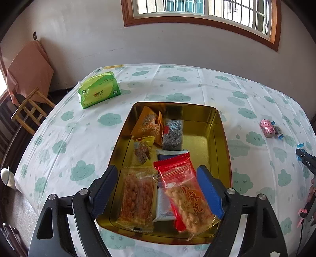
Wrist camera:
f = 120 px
[INFO] lens-to-white packet seen at <163, 205> distance (millimetres): 152
[INFO] 3D dist the gold tin seen at <221, 126> to the white packet seen at <163, 205> (millimetres): 163
[INFO] the surface at <230, 141> minus the gold tin seen at <221, 126> depth (millimetres): 35
[INFO] the dark seed bar seen at <172, 134> distance from lens (millimetres): 218
[INFO] lens-to-red snack bag seen at <184, 189> distance (millimetres): 137
[INFO] the surface at <129, 114> distance to camera (millimetres): 225
